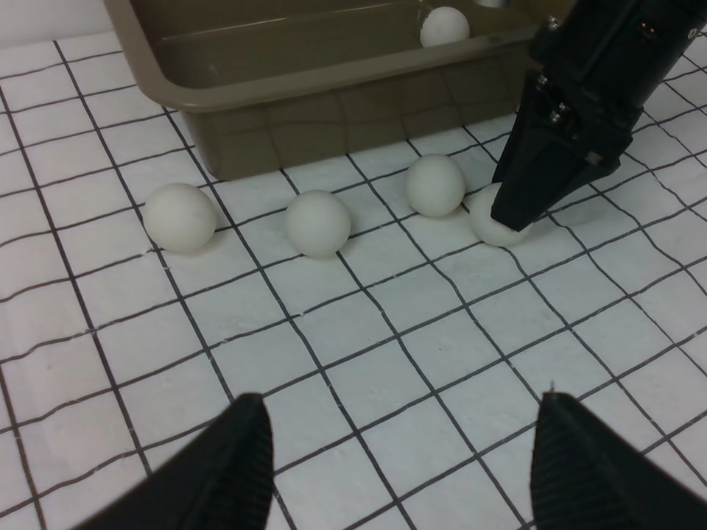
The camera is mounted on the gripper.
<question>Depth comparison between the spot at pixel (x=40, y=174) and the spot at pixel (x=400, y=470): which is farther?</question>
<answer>The spot at pixel (x=40, y=174), I'd say.</answer>
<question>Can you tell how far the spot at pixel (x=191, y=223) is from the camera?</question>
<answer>That's 0.393 m.</answer>
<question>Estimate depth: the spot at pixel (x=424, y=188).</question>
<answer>It's 0.427 m away.</answer>
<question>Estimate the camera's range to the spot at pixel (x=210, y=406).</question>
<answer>That's 0.347 m.</answer>
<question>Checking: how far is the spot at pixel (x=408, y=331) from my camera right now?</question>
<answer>0.386 m, roughly.</answer>
